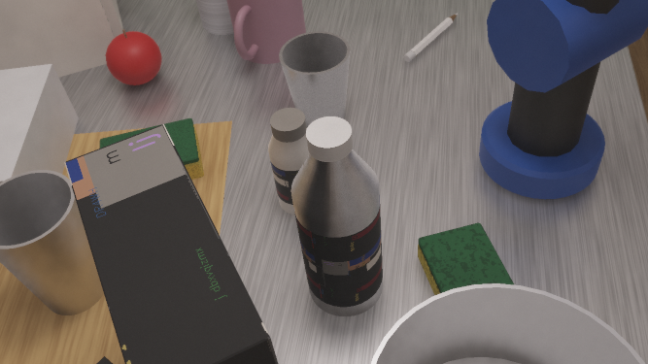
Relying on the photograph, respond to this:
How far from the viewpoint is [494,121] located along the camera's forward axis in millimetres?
617

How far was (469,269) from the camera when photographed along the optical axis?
0.52 meters

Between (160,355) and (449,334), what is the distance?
9.51 inches

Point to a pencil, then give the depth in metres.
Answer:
(428, 38), 0.758 metres

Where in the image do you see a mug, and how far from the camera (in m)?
(263, 10), 0.714 m

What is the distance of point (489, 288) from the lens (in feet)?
1.40

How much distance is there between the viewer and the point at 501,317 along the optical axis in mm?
450

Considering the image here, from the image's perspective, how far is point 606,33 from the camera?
1.569ft

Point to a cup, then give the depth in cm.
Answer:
(318, 85), 62.2 cm

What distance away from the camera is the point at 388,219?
0.59 m

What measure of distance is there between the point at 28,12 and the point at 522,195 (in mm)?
571

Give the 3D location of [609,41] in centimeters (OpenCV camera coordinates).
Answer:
(21.3, -10.5, 48.4)

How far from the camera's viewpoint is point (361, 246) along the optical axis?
46.5 cm

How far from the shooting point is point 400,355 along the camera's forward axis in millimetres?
440

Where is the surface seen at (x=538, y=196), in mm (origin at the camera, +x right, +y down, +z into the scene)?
(194, 13, 587)

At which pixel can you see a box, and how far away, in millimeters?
(172, 284), 310 millimeters
